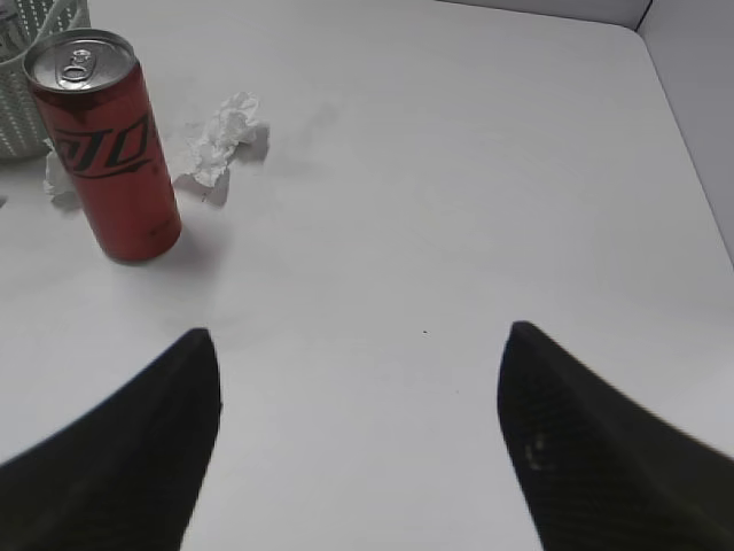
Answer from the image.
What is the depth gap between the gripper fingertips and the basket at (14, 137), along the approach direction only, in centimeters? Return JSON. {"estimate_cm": 31.2}
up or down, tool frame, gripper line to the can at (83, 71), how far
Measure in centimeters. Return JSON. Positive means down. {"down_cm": -3.9}
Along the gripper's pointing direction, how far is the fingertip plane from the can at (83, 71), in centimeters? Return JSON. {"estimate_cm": 19.5}
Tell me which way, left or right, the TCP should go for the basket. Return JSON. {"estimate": "left"}
